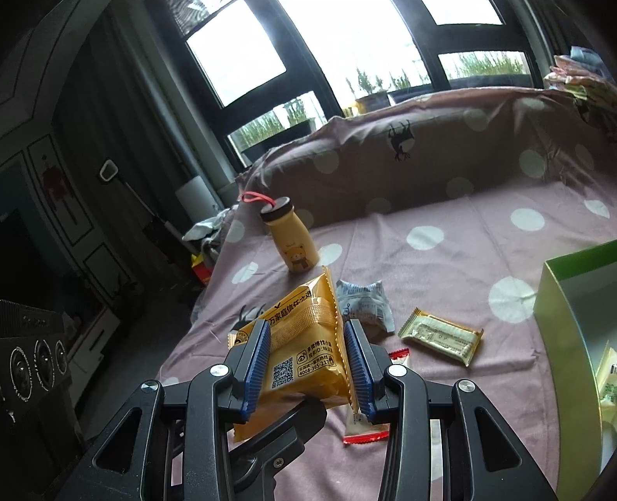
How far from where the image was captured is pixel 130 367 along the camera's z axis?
1.145m

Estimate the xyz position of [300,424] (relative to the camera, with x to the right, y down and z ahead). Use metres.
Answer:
(-0.003, 0.074, 0.083)

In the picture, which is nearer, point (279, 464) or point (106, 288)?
point (279, 464)

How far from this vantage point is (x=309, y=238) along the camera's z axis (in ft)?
1.487

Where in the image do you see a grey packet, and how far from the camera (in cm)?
[362, 304], 27.1 cm

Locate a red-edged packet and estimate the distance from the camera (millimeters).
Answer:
(362, 429), 176 millimeters

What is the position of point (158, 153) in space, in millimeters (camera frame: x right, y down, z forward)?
(-853, -572, 1104)

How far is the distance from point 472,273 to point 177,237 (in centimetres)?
133.2

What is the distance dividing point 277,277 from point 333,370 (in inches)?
15.55

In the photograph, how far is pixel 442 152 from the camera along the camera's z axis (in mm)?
451

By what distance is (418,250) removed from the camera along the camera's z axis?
357 millimetres

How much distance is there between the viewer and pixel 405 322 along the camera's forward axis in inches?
10.43

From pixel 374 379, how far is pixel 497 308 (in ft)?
0.795

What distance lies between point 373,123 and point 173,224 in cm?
122.2

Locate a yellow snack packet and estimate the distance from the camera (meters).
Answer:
(304,347), 0.098 meters

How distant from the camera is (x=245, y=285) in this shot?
0.489 metres

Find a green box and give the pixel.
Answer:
(572, 308)

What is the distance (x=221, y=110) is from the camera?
114.6 centimetres

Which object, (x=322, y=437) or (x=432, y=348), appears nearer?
(x=322, y=437)

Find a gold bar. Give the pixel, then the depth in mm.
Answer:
[440,340], 212 mm

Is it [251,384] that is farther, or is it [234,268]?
[234,268]

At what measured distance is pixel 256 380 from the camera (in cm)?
7.9
